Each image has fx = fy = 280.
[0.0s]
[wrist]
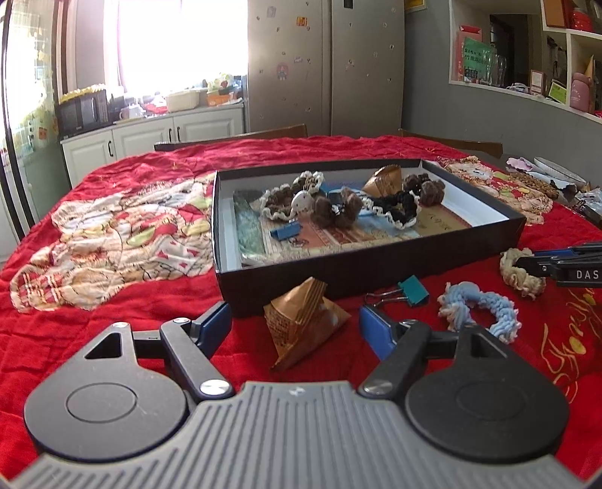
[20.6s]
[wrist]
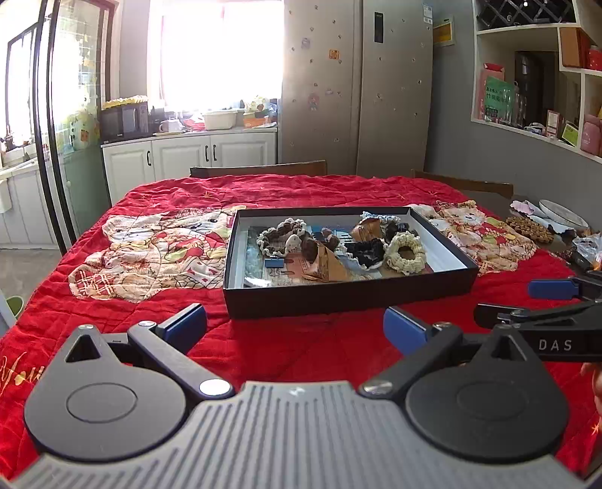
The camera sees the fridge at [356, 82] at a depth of 138.5cm.
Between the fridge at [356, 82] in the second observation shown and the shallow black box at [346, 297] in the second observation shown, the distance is 146.8cm.
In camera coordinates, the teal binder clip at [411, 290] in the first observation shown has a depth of 20.2cm.
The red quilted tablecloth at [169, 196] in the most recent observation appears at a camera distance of 62.5cm.
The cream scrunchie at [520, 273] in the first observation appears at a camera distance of 19.1cm.
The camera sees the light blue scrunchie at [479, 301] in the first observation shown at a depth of 18.1cm.
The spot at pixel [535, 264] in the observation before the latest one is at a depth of 19.2cm.
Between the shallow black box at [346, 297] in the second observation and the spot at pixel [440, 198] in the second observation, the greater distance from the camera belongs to the spot at pixel [440, 198] in the second observation.
